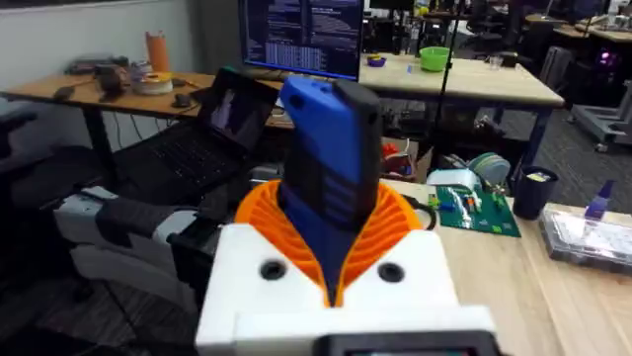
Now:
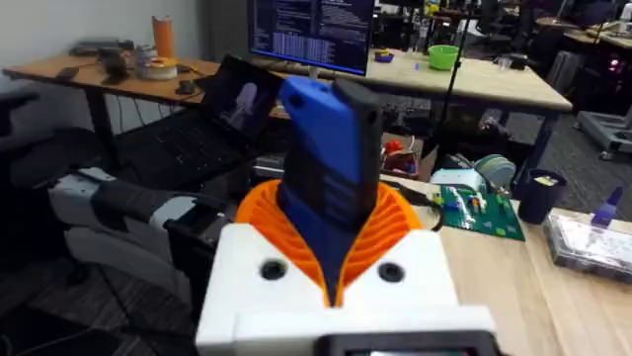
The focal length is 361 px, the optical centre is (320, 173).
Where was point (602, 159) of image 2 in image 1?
[598, 152]
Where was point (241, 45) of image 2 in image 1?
[234, 57]
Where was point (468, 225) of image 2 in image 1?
[464, 224]
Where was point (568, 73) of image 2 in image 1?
[559, 69]
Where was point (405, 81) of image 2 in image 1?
[398, 84]
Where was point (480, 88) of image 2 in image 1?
[472, 87]
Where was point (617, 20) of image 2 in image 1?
[605, 13]
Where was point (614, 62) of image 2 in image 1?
[605, 55]
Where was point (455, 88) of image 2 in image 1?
[448, 89]
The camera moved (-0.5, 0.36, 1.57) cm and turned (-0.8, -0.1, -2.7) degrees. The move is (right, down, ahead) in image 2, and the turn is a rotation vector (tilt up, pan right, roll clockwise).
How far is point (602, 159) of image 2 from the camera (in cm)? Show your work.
Match in image 1: (598, 152)
Lens distortion: small
Corrected for the turn = (598, 152) rotated by (0.8, 0.1, 2.7) degrees = (600, 160)
Disparity in x = 600 - 602 = -2 px, too small to triangulate
Depth by eye ~ 327.9 cm
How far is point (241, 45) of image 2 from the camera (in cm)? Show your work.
Match in image 1: (234, 57)
Lens distortion: small
Corrected for the turn = (234, 57) rotated by (0.8, 0.1, 2.7) degrees = (240, 48)
Disparity in y = 48 - 45 = 3 px, too small to triangulate
Depth by eye ~ 330.0 cm
